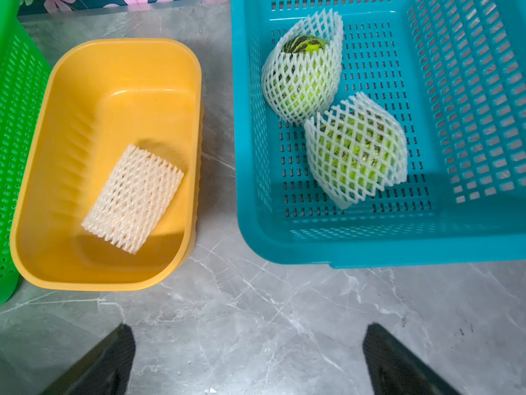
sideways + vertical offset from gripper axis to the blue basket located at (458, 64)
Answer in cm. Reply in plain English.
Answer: The sideways and vertical offset from the gripper's axis to the blue basket located at (458, 64) is 23.2 cm to the right and 10.1 cm up.
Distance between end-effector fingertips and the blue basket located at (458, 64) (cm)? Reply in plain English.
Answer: The blue basket located at (458, 64) sits 34.1 cm from the gripper's fingertips.
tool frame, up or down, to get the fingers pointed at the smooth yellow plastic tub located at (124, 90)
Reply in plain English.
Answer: To aim directly at the smooth yellow plastic tub located at (124, 90), the end effector must shift, in its own frame, up.
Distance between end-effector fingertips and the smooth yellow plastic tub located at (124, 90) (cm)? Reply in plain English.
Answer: The smooth yellow plastic tub located at (124, 90) sits 32.7 cm from the gripper's fingertips.
